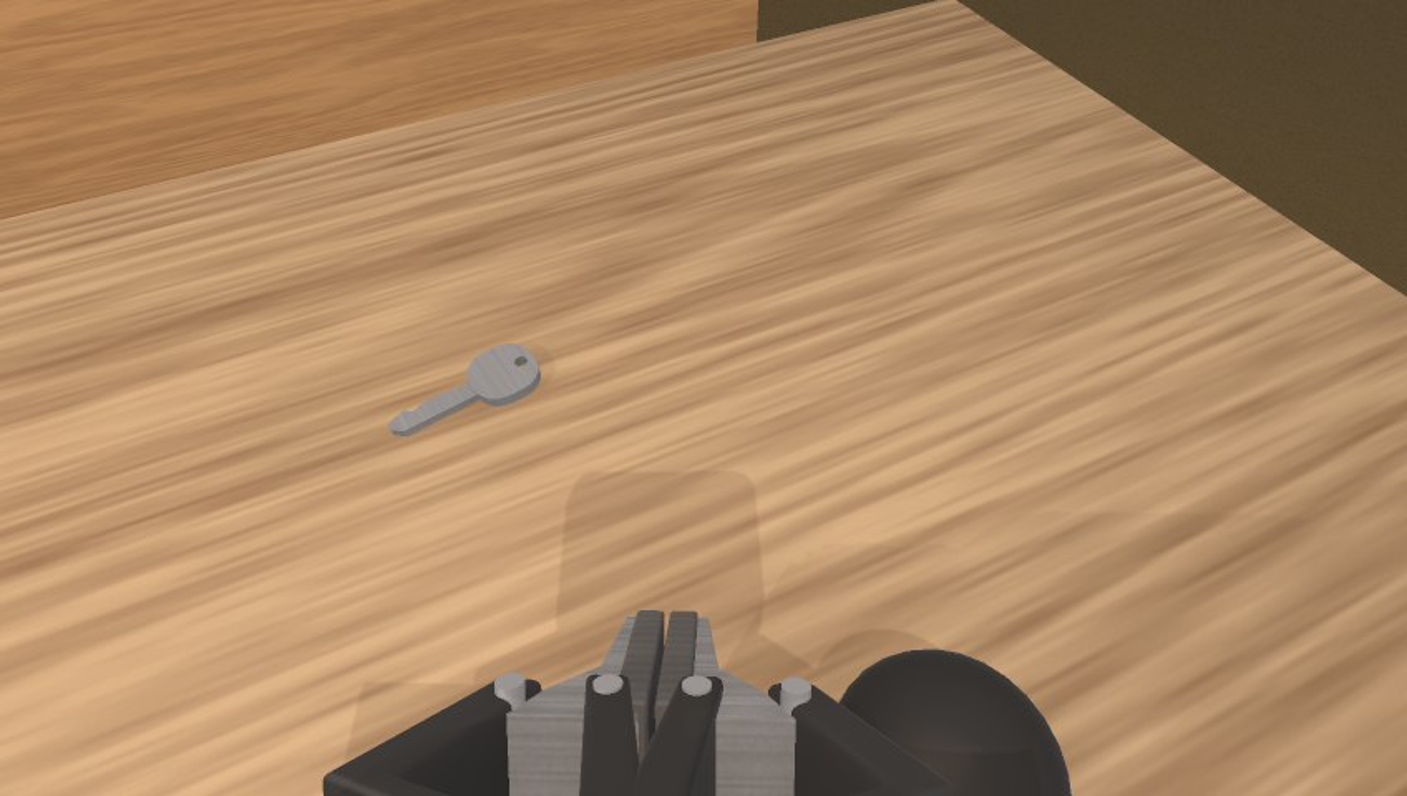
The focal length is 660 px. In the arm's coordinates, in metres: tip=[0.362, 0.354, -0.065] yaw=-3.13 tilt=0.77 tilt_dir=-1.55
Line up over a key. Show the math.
Key: pixel (483, 383)
Where the gripper would land if it went straight down: (674, 697)
Offset right in the picture ≈ -0.063 m
Offset up in the picture ≈ 0.088 m
Picture right, in the arm's axes = (cos(yaw), sin(yaw)) = (cos(-3.13), sin(-3.13)) = (-1.000, -0.012)
Picture up, in the arm's axes = (-sin(yaw), cos(yaw)) = (0.012, -1.000)
Move = offset right * picture right + offset up * picture up = -0.063 * (-1.000, -0.012) + 0.088 * (0.012, -1.000) = (0.064, -0.087) m
New position = tip + move = (0.362, 0.354) + (0.064, -0.087) = (0.426, 0.267) m
Distance to move = sqrt(0.064^2 + (-0.087)^2) = 0.108 m
Lined up before the move (within 0.02 m)? 0.108 >= 0.02, so no
